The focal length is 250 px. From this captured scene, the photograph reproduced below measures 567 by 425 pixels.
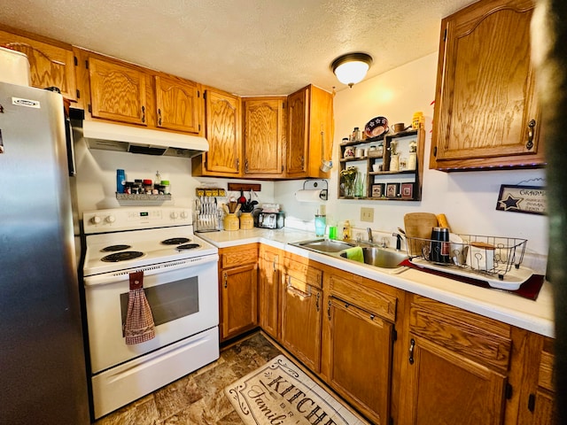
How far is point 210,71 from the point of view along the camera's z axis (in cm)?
187

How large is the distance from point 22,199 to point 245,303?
1557 millimetres

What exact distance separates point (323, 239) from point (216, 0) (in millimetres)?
1687

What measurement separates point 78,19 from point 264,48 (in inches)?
40.0

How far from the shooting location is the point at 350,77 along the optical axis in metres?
1.70

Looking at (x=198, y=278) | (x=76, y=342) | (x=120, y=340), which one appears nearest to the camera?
(x=76, y=342)

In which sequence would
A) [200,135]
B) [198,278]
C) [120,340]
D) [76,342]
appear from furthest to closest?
1. [200,135]
2. [198,278]
3. [120,340]
4. [76,342]

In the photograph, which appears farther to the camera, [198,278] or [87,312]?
[198,278]

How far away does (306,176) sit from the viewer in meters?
2.14

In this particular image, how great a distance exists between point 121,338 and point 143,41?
1792mm

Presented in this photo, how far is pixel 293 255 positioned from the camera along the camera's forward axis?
5.96 ft

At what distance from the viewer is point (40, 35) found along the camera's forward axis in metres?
1.46

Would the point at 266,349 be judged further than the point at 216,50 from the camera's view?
Yes

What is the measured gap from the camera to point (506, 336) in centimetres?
91

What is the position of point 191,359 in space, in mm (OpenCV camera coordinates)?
(-639, 1029, 1733)

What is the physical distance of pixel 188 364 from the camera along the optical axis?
1.72 meters

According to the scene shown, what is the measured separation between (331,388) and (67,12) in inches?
103

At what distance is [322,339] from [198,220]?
149 cm

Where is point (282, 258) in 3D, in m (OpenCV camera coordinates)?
(-0.01, 0.35, 1.92)

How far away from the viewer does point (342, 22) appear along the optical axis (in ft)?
4.38

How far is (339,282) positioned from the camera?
150 centimetres

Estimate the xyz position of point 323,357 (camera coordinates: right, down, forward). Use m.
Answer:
(0.26, 0.94, 1.62)

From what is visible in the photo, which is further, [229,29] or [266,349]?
[266,349]
